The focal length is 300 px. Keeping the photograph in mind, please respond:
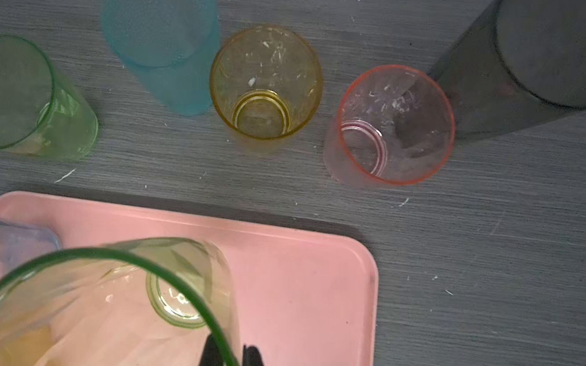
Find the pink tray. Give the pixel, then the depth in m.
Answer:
(298, 290), 0.291 m

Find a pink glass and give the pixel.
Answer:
[391, 127]

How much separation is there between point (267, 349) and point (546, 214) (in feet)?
0.99

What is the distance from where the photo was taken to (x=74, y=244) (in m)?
0.27

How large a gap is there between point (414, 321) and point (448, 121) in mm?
178

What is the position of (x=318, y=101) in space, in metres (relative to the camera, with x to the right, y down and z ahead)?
(0.016, -0.056, 0.230)

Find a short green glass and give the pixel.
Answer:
[14, 99]

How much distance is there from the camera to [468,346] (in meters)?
0.31

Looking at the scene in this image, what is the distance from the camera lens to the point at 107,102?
291mm

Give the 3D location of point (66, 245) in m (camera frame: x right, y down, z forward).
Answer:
(-0.223, 0.058, 0.263)

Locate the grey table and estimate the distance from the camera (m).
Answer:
(531, 290), 0.326 m

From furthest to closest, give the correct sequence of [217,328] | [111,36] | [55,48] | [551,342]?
[551,342] > [55,48] > [111,36] > [217,328]

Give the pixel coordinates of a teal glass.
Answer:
[159,25]

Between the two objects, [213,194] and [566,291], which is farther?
[566,291]

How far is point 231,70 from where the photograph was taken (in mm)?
251

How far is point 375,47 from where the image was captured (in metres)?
0.34

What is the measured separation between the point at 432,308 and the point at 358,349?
0.262 feet

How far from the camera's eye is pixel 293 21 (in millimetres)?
331

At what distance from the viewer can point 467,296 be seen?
1.036 ft

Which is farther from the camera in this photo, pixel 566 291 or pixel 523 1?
pixel 566 291

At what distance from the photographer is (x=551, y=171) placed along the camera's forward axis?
34.8cm

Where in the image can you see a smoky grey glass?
(549, 43)

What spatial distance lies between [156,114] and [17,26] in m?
0.18
